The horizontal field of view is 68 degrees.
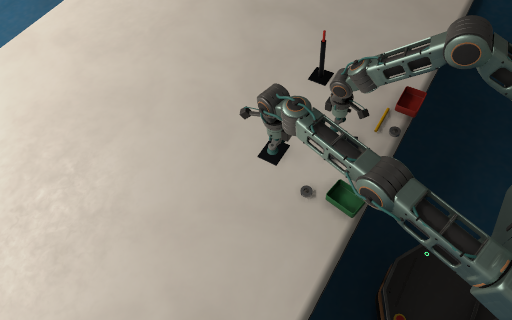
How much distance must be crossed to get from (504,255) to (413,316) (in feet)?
2.96

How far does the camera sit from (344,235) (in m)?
1.19

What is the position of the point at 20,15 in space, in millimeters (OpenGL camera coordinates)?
(-2004, 1230, -3248)

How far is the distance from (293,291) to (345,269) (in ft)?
2.74

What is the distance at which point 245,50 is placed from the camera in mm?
1682

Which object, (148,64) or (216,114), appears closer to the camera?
(216,114)

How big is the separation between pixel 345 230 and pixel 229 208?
38.0 centimetres

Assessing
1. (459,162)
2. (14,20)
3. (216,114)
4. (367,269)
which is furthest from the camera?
(14,20)

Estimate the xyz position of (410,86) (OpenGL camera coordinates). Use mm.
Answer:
(603, 287, -1489)

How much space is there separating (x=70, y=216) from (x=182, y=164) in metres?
0.41

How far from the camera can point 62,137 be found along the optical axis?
1.50 metres

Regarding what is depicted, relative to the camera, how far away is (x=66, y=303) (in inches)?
44.98

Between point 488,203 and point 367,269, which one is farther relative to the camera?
point 488,203

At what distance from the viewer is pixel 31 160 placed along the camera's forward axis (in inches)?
57.02

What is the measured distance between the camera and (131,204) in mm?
1308

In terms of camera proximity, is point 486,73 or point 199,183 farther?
point 199,183

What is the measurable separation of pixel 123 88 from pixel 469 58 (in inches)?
50.83

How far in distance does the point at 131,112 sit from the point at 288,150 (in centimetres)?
65.9

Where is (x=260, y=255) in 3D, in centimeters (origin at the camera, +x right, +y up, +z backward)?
(1.4, -29.3, -117.2)

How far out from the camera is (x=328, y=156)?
87.0cm

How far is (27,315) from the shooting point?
1133mm

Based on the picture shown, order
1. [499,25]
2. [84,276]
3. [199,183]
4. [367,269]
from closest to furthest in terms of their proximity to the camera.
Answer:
[84,276], [199,183], [367,269], [499,25]

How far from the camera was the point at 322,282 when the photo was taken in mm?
1121
